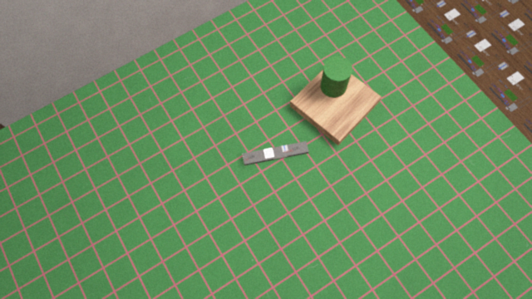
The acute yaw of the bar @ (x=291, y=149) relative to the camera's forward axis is 82°.
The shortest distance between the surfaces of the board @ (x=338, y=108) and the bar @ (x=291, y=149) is 25 mm.
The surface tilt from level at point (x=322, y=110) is 0°.
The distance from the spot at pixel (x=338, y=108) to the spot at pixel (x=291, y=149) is 82 mm.
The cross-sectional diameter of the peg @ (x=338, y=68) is 35 mm.
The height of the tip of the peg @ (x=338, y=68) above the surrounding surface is 44 mm.
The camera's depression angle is 69°.
